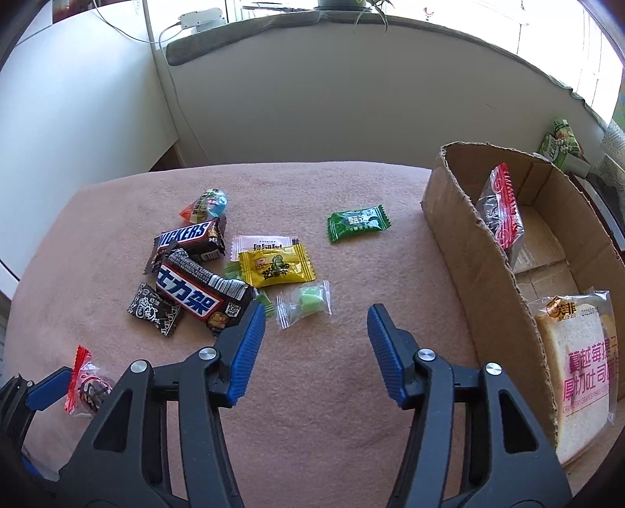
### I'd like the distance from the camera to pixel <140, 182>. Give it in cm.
Estimated at 25.1 cm.

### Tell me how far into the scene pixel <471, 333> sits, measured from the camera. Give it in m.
Depth: 0.121 m.

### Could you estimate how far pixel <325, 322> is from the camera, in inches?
The camera is 5.4 in from pixel <325, 322>.

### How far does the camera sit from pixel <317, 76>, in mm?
I'd say 466 mm.

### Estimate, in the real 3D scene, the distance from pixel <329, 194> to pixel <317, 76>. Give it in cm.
Around 44.2 cm, point to point.

